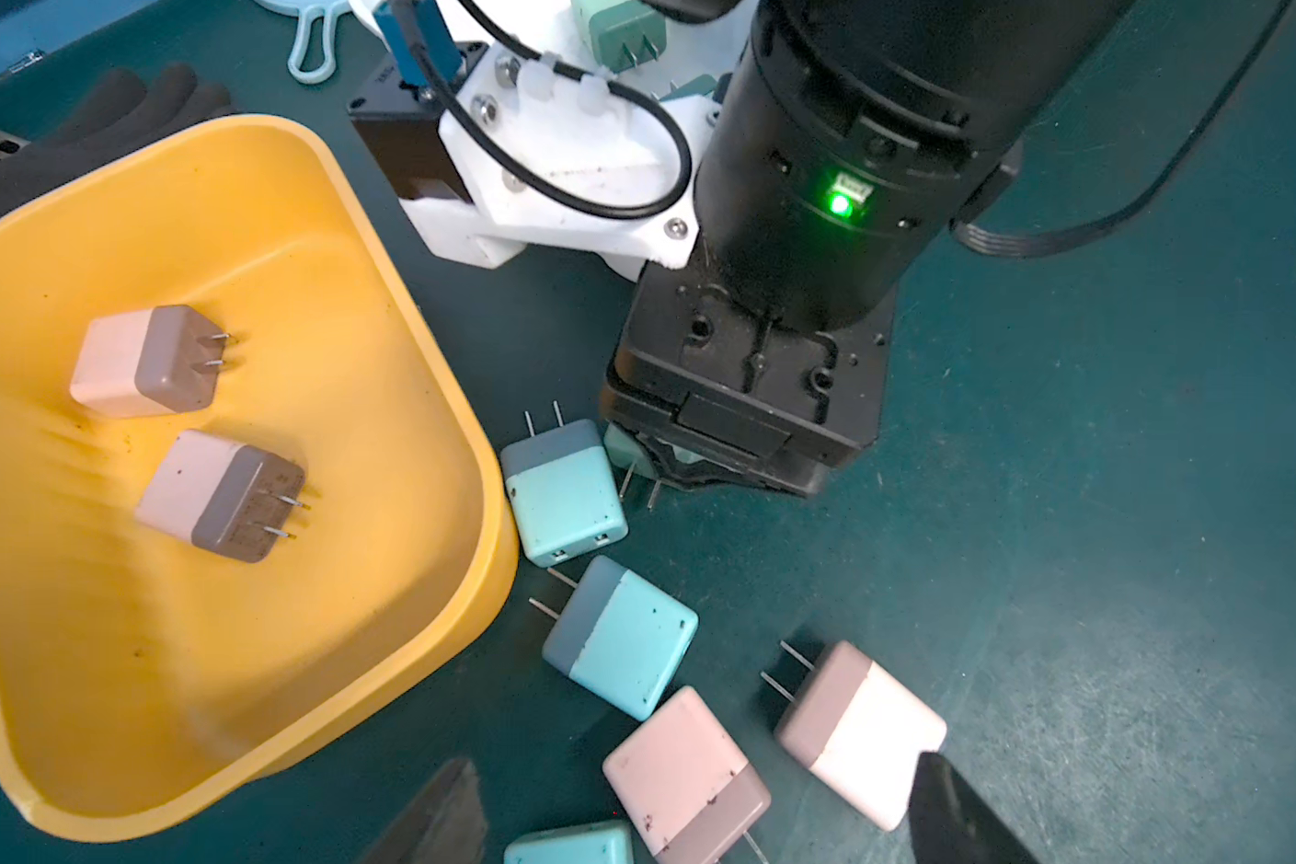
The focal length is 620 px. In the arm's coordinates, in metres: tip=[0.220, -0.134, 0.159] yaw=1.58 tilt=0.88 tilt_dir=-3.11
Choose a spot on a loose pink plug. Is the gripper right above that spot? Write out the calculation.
Loose pink plug: pixel (689, 778)
Spot straight below the gripper: (708, 723)
Offset right in the picture ≈ -0.006 m
Offset up in the picture ≈ -0.016 m
Picture right, in the arm's axes = (cos(yaw), sin(yaw)) = (cos(1.58), sin(1.58)) = (-0.009, 1.000)
Picture up, in the arm's axes = (-sin(yaw), cos(yaw)) = (-1.000, -0.009)
Move = offset right · picture right + offset up · picture up = -0.006 · (-0.009, 1.000) + (-0.016) · (-1.000, -0.009) = (0.016, -0.006) m
Goal = tip + move = (0.220, -0.134) + (0.016, -0.006) = (0.236, -0.140) m
Distance to move = √(0.016² + (-0.006)²) = 0.017 m
Lined up (within 0.02 m)? 0.017 < 0.02, so yes
